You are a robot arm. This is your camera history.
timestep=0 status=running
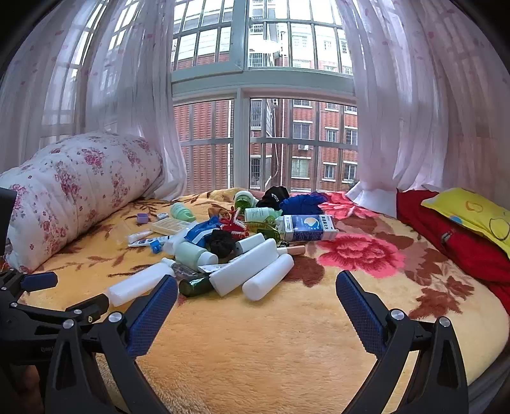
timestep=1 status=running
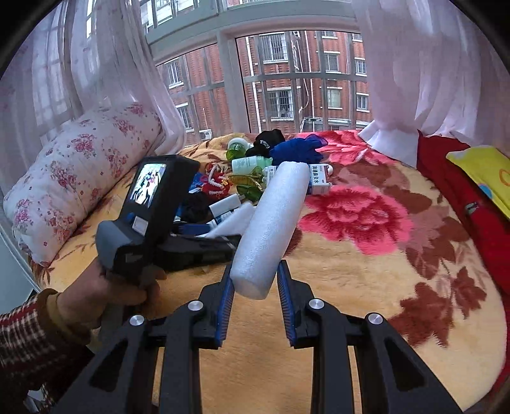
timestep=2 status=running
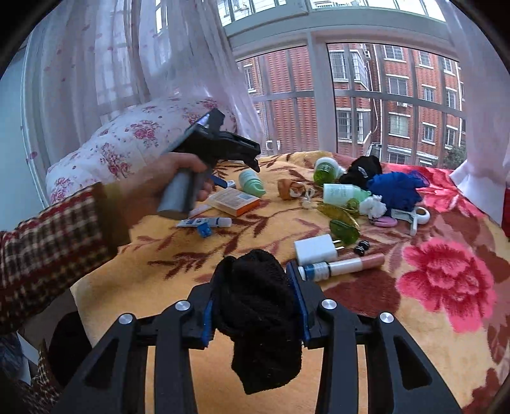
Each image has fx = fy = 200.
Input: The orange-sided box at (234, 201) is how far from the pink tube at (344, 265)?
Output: 24.6 centimeters
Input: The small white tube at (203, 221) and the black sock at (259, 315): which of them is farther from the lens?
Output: the small white tube
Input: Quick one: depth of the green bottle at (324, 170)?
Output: 40.9 centimeters
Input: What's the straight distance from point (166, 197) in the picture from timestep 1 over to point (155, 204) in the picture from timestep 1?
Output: 1.1 centimeters
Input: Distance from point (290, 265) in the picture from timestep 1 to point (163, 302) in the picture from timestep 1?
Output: 16.9 centimeters
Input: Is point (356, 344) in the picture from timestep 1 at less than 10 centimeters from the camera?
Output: yes
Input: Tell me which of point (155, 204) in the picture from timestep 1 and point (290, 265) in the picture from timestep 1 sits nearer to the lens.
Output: point (155, 204) in the picture from timestep 1
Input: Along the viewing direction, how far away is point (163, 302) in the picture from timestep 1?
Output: 20.7 centimeters
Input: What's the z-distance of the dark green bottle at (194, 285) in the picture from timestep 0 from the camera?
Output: 23.2 centimeters
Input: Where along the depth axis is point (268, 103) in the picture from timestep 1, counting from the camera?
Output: 64.1 centimeters
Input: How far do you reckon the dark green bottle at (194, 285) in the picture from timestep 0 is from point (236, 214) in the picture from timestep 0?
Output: 18.9 centimeters
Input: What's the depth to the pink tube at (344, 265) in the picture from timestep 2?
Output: 22.8 centimeters
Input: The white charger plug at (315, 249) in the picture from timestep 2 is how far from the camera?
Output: 25.1 centimeters
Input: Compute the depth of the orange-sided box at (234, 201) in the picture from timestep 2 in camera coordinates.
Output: 39.2 centimeters
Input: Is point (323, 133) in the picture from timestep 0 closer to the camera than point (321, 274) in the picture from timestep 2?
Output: no
